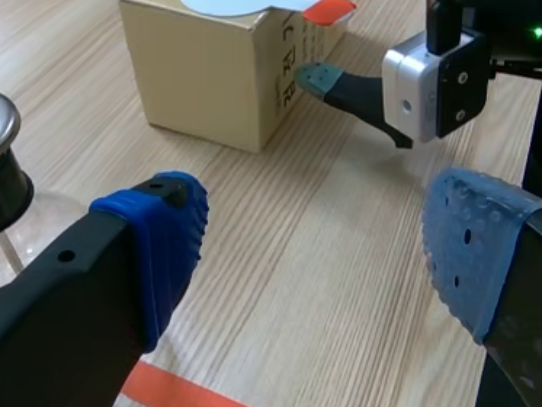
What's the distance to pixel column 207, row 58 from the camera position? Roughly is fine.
Approx. 35 centimetres
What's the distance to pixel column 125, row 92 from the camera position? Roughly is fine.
Approx. 45 centimetres
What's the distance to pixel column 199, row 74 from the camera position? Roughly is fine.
Approx. 36 centimetres
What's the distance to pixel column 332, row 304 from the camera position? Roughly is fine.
Approx. 31 centimetres
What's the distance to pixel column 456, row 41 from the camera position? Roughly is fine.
Approx. 23 centimetres
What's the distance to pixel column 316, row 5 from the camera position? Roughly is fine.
Approx. 33 centimetres
